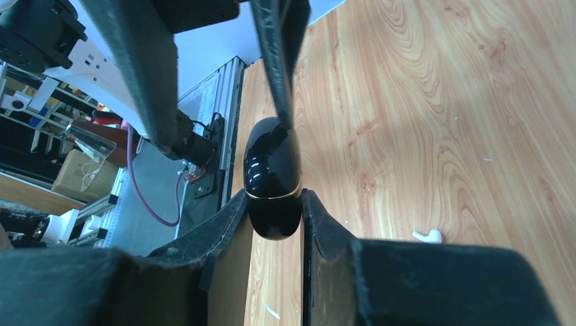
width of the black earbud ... 2.2 cm
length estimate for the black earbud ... 5.3 cm
